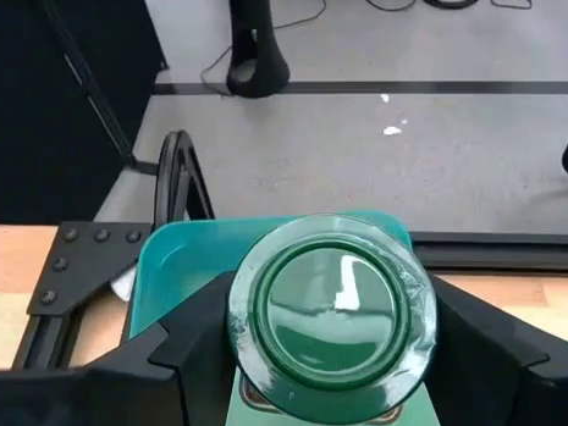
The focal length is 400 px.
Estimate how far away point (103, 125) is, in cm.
121.2
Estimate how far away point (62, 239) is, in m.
0.237
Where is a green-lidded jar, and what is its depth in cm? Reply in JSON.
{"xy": [332, 306], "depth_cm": 7.8}
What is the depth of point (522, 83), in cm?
151.4
